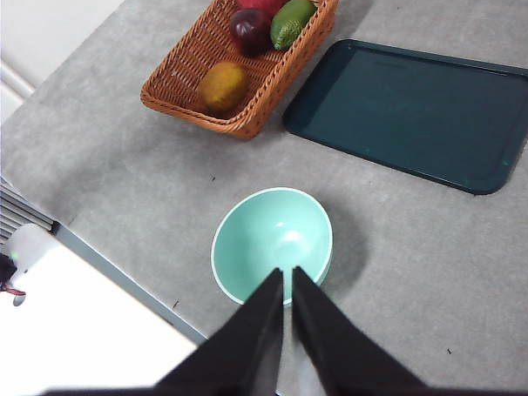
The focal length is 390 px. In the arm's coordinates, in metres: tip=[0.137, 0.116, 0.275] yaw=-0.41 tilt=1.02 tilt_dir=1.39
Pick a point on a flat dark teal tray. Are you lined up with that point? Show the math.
Flat dark teal tray: at (418, 112)
Spot straight below the gripper: (394, 390)
Error right in the image ≈ 0.071 m
Error up in the image ≈ 0.278 m
Image right, in the arm's axes = (cos(yaw), sin(yaw)) = (cos(-0.41), sin(-0.41)) = (0.917, -0.399)
Image up, in the arm's axes = (-sin(yaw), cos(yaw)) = (0.399, 0.917)
Move = error right × image right + error up × image up = 0.071 × (0.917, -0.399) + 0.278 × (0.399, 0.917) = (0.176, 0.227) m
New position = tip + move = (0.137, 0.116) + (0.176, 0.227) = (0.313, 0.343) m
Length of the move = √(0.176² + 0.227²) = 0.287 m
Lined up (within 0.02 m)? 0.287 ≥ 0.02, so no
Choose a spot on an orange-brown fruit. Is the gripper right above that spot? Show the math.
Orange-brown fruit: at (224, 84)
Spot straight below the gripper: (394, 390)
Error right in the image ≈ -0.150 m
Error up in the image ≈ 0.344 m
Image right, in the arm's axes = (cos(yaw), sin(yaw)) = (cos(-0.41), sin(-0.41)) = (0.917, -0.399)
Image up, in the arm's axes = (-sin(yaw), cos(yaw)) = (0.399, 0.917)
Move = error right × image right + error up × image up = -0.150 × (0.917, -0.399) + 0.344 × (0.399, 0.917) = (0.000, 0.375) m
New position = tip + move = (0.137, 0.116) + (0.000, 0.375) = (0.137, 0.491) m
Length of the move = √(0.000² + 0.375²) = 0.375 m
Lined up (within 0.02 m)? 0.375 ≥ 0.02, so no
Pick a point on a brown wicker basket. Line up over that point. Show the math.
Brown wicker basket: at (272, 90)
Spot straight below the gripper: (394, 390)
Error right in the image ≈ -0.087 m
Error up in the image ≈ 0.315 m
Image right, in the arm's axes = (cos(yaw), sin(yaw)) = (cos(-0.41), sin(-0.41)) = (0.917, -0.399)
Image up, in the arm's axes = (-sin(yaw), cos(yaw)) = (0.399, 0.917)
Move = error right × image right + error up × image up = -0.087 × (0.917, -0.399) + 0.315 × (0.399, 0.917) = (0.046, 0.324) m
New position = tip + move = (0.137, 0.116) + (0.046, 0.324) = (0.183, 0.440) m
Length of the move = √(0.046² + 0.324²) = 0.327 m
Lined up before the move (within 0.02 m)? 0.327 ≥ 0.02, so no
